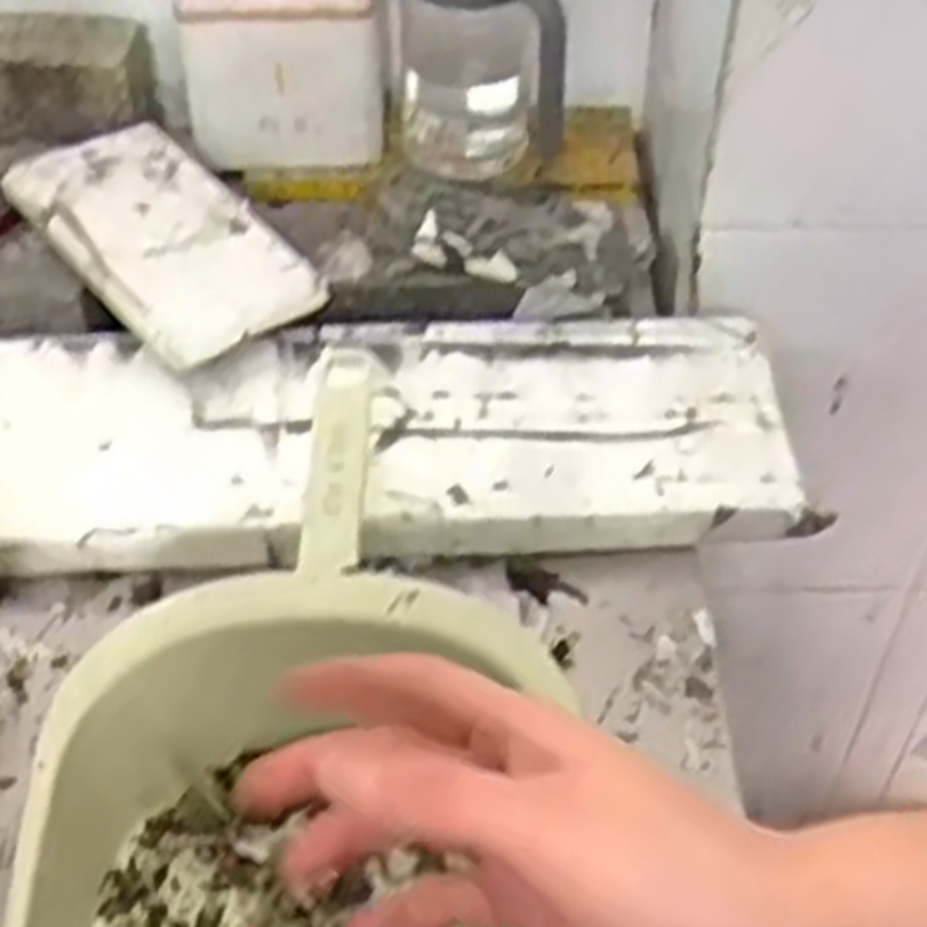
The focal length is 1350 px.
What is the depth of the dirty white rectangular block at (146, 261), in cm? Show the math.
Opposite edges: (2, 178), (328, 297)
True size ≈ 19.8 cm
Size in the image = √((328 − 2)² + (297 − 178)²) = 347 px
Depth = focal length × true size ÷ size in the image = 1350 × 19.8 ÷ 347 = 77.0 cm
